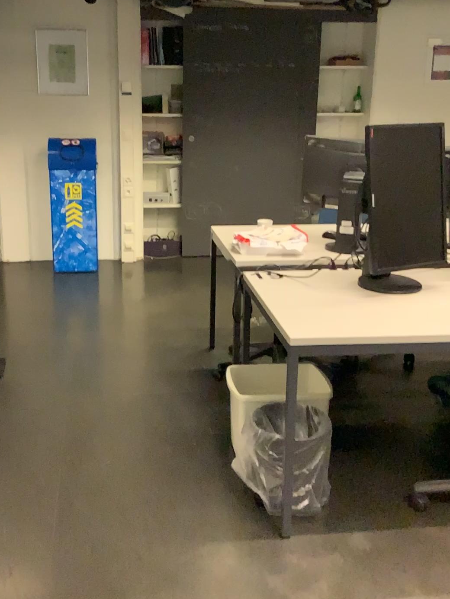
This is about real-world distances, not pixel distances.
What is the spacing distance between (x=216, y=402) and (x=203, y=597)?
1.35 meters

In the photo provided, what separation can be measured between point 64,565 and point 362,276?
1.55m

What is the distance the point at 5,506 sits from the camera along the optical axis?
2548 millimetres

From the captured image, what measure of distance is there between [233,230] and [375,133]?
4.10ft

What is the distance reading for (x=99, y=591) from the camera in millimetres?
2163

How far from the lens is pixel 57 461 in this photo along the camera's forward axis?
2862 millimetres

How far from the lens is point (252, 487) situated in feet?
8.60

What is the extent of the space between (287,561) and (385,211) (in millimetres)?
1283

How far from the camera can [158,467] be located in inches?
112

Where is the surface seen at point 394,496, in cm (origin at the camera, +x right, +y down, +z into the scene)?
(64, 75, 272)

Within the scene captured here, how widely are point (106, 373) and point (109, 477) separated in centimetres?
104

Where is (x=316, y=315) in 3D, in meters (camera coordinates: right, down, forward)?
(0.33, 0.05, 2.49)

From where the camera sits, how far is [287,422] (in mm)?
2644

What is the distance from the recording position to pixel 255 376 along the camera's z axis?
2.96 metres

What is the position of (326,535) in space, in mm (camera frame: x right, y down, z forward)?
(349, 813, 2461)

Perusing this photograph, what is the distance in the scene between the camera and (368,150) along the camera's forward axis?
8.52 feet

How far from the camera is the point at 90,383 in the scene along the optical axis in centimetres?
361
